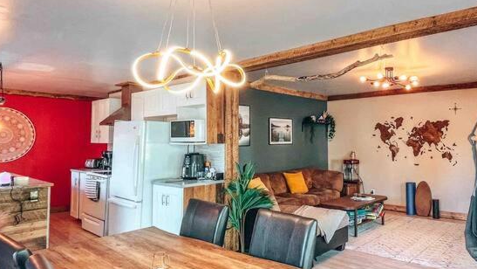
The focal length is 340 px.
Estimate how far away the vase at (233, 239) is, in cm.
447.7
